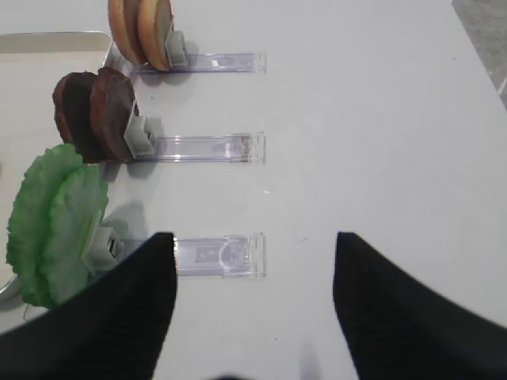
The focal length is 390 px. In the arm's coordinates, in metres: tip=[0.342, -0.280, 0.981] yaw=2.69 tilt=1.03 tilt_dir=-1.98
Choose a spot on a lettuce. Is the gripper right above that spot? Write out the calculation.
Lettuce: at (55, 221)
Spot straight below the gripper: (268, 375)
Error right in the picture ≈ -0.121 m
Error up in the picture ≈ 0.062 m
Picture right, in the arm's axes = (cos(yaw), sin(yaw)) = (cos(2.69), sin(2.69)) = (-0.900, 0.436)
Picture up, in the arm's axes = (-sin(yaw), cos(yaw)) = (-0.436, -0.900)
Move = error right × picture right + error up × picture up = -0.121 × (-0.900, 0.436) + 0.062 × (-0.436, -0.900) = (0.082, -0.109) m
New position = tip + move = (0.342, -0.280) + (0.082, -0.109) = (0.424, -0.389) m
Distance to move = √(0.082² + (-0.109)²) = 0.136 m
Lined up (within 0.02 m)? 0.136 ≥ 0.02, so no
